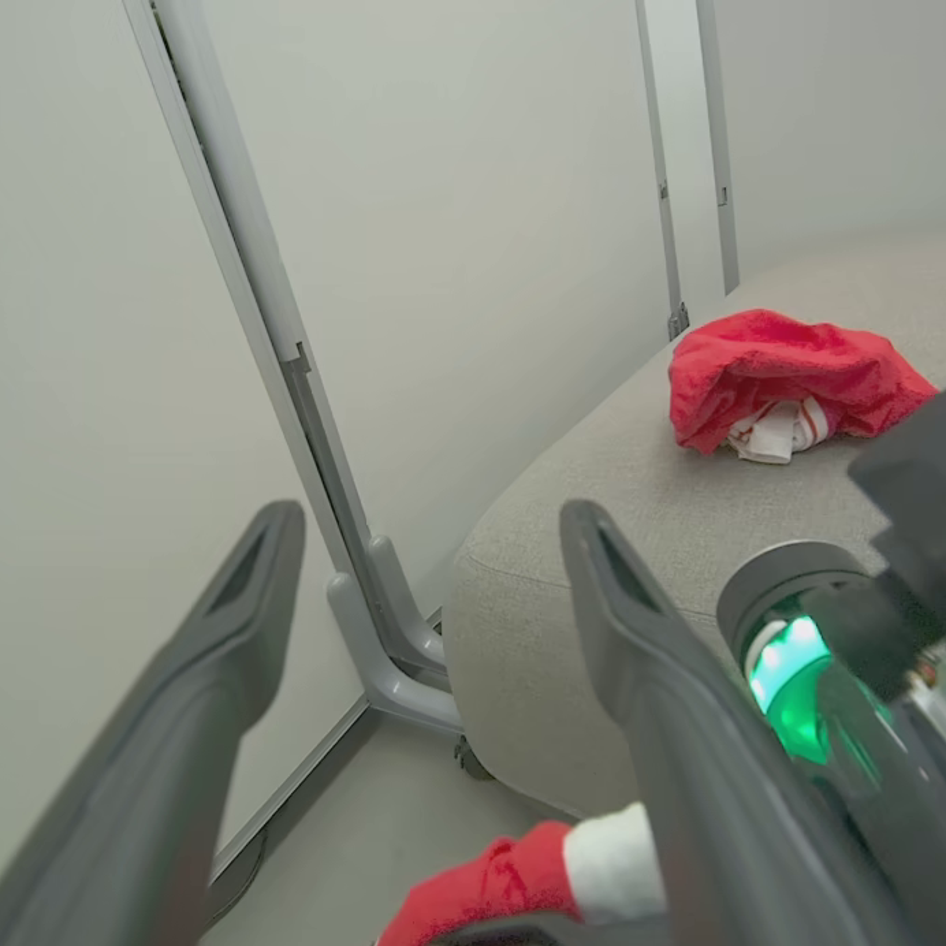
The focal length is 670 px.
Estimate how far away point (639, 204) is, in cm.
136.5
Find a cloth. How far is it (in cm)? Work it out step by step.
Pixel: (760, 360)
Edges: (793, 451), (809, 324)
Apparent span = sqrt((809 - 793)**2 + (451 - 324)**2) = 128 px
Real span ~ 9.4 cm
Distance from the camera = focal length * real span / apparent span = 670 * 9.4 / 128 = 49.2 cm
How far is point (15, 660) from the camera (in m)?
0.517
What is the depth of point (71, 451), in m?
0.544
